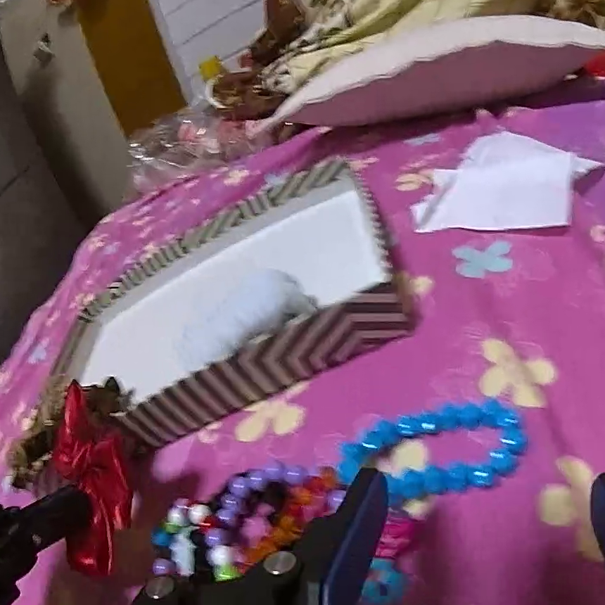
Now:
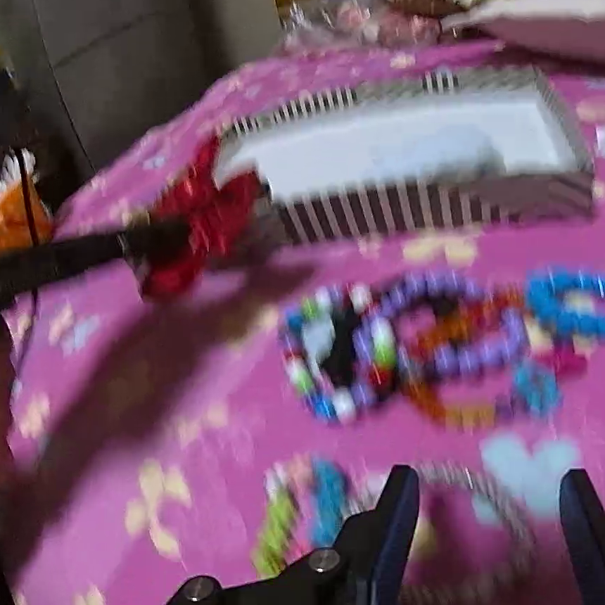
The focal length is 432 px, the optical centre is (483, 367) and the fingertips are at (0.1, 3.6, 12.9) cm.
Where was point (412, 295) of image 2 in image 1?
[242, 497]
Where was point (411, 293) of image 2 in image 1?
[241, 496]
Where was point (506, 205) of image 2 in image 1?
[313, 351]
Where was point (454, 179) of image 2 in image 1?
[249, 348]
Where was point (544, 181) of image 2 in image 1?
[337, 314]
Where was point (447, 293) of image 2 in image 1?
[274, 484]
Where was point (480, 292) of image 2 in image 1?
[303, 475]
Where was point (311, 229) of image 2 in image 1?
[156, 435]
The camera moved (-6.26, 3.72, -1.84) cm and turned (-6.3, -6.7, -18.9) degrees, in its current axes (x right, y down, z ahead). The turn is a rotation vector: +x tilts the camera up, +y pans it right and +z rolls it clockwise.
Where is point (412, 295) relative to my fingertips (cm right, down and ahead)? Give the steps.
Same point in image 1: (242, 497)
Lens distortion: too large to triangulate
Depth by eye ≈ 19.1 cm
Right of the camera = (x − centre x) × depth ÷ focal length = (412 − 483) × 19.1 ÷ 432 = -3.1 cm
Down from the camera = (y − centre y) × depth ÷ focal length = (295 − 367) × 19.1 ÷ 432 = -3.2 cm
From the fingertips = (right, down, depth) − fingertips = (-3.1, -3.2, 19.1) − (0.1, 3.6, 12.9) = (-3.2, -6.8, 6.2) cm
Between the fingers? no
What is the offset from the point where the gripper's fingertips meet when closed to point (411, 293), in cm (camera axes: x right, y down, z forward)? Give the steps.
Same point in image 1: (241, 496)
Lens distortion: too large to triangulate
Depth by eye ≈ 19.0 cm
Right of the camera = (x − centre x) × depth ÷ focal length = (411 − 483) × 19.0 ÷ 432 = -3.2 cm
Down from the camera = (y − centre y) × depth ÷ focal length = (293 − 367) × 19.0 ÷ 432 = -3.3 cm
From the fingertips = (right, down, depth) − fingertips = (-3.2, -3.3, 19.0) − (0.1, 3.6, 12.9) = (-3.3, -6.9, 6.1) cm
Between the fingers? no
